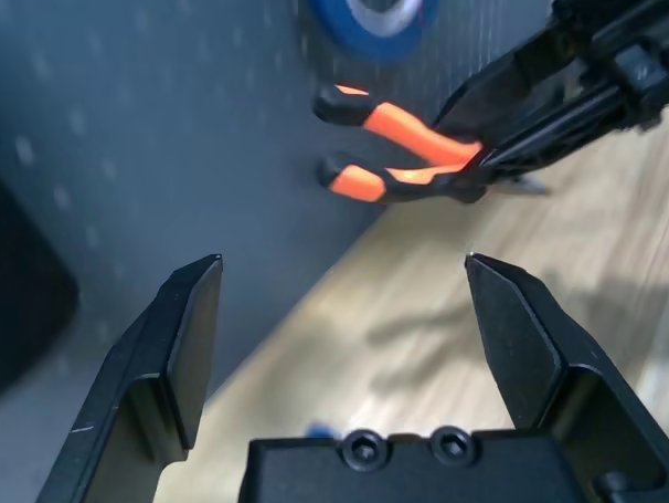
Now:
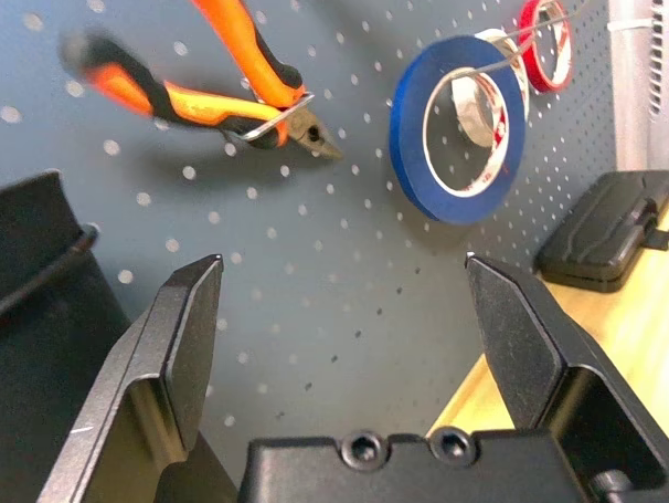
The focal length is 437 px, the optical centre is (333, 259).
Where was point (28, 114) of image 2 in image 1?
out of view
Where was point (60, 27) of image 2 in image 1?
out of view
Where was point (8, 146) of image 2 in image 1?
out of view
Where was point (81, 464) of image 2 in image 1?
on the gripper
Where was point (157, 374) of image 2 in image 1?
on the gripper
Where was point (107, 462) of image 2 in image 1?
on the gripper
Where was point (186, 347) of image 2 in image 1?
on the gripper
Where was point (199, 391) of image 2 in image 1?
on the gripper
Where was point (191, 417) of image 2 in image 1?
on the gripper
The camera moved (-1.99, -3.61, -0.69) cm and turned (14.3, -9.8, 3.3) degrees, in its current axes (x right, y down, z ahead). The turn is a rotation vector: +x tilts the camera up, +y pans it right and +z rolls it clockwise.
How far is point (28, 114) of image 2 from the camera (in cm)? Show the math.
Same point in image 1: out of view, so can't triangulate
Depth by eye ≈ 14.2 cm
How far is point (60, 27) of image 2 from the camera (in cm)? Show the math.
Same point in image 1: out of view, so can't triangulate
Depth by eye ≈ 14.7 cm
